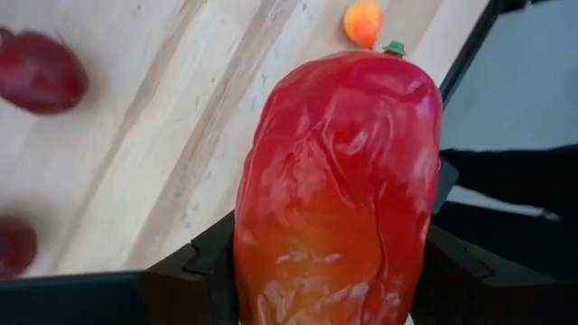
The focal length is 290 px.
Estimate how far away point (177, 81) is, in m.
0.225
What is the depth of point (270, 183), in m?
0.071
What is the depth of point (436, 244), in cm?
7.4
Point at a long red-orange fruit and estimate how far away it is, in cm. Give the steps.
Location: (339, 189)
Endpoints: (239, 184), (437, 192)
Size in pixels = √((437 − 239)² + (192 − 184)²) = 198 px
Physical size ≈ 5.1 cm
Depth = focal length × physical size ÷ size in pixels = 290 × 5.1 ÷ 198 = 7.5 cm
